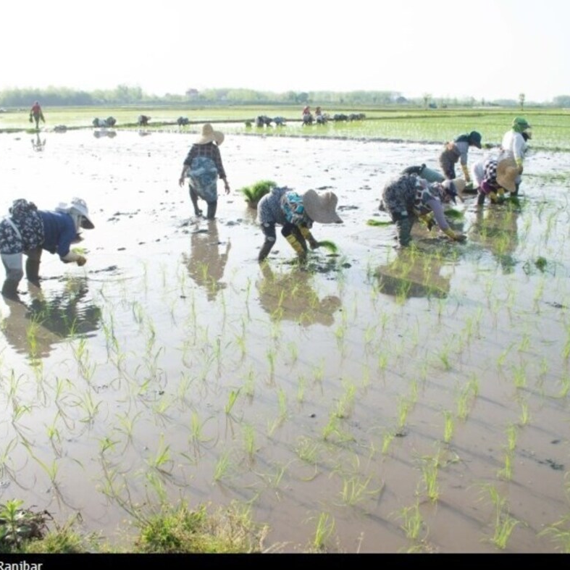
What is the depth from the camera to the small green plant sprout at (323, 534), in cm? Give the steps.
Opposite edges: (328, 512), (316, 551)
Physical size parallel to the image plane ≈ 15.1 cm
Apparent size = √((328 - 316)² + (551 - 512)²) = 41 px
Focal length ≈ 600 px
Distance from the camera = focal length × physical size / apparent size = 600 × 15.1 / 41 = 221.0 cm
